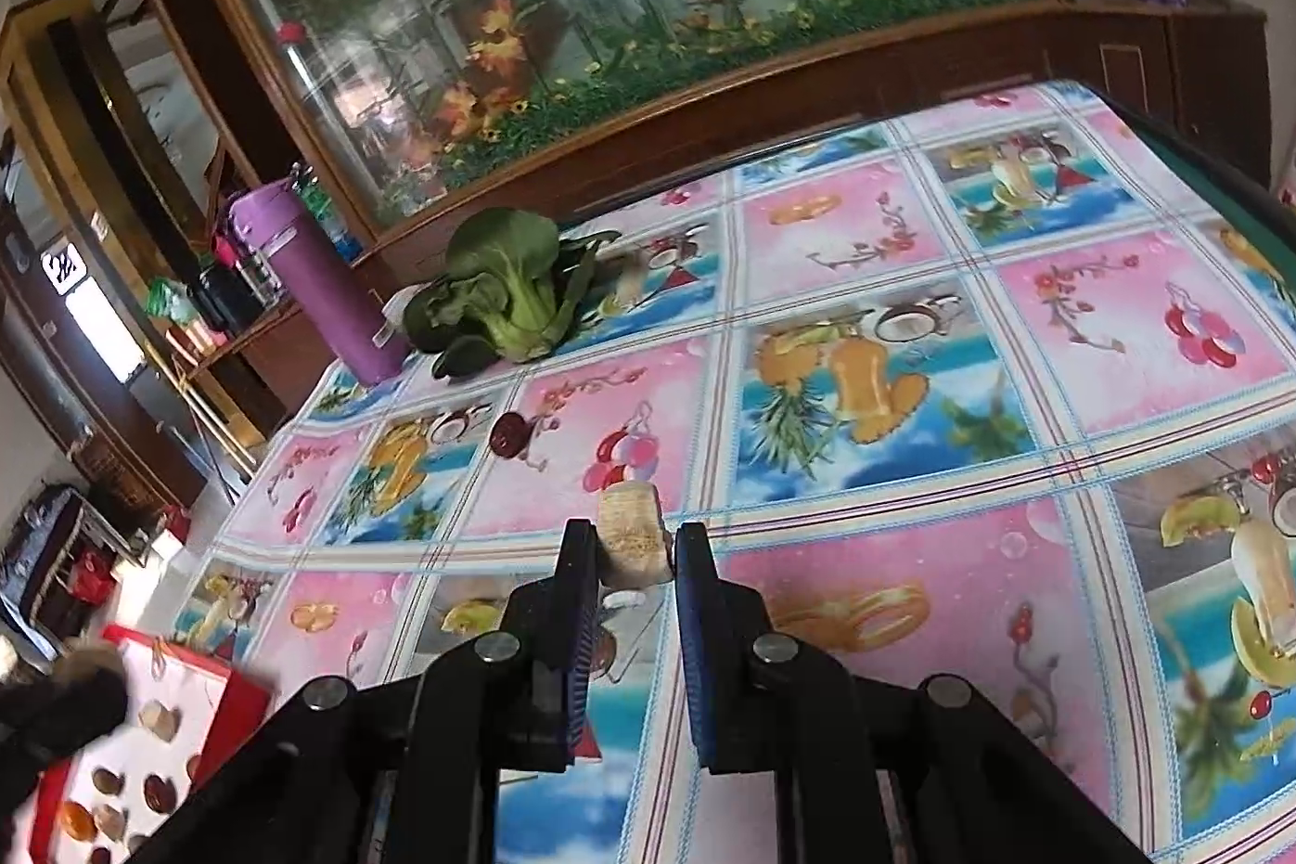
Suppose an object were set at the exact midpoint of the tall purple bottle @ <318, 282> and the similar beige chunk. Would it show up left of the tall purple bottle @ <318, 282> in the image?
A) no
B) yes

A

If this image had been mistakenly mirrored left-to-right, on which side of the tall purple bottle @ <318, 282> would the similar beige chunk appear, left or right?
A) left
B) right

A

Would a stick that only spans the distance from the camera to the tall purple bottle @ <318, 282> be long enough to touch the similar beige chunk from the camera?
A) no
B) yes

B

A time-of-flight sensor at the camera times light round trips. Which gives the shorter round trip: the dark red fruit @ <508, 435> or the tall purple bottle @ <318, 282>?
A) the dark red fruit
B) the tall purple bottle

A

